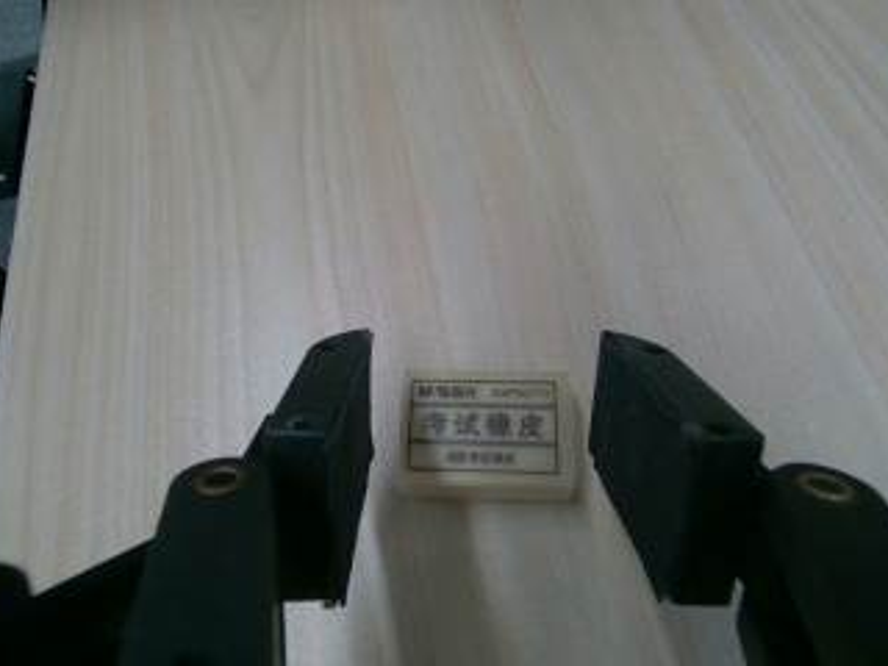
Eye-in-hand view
Give me the width of the labelled eraser at (487,442), please. Measure in m. Roughly is fine. Leave out the unit.
0.03

Give the depth of the labelled eraser at (487,442) relative to the camera. Measure in m. Roughly is fine. Leave out the unit.
0.11

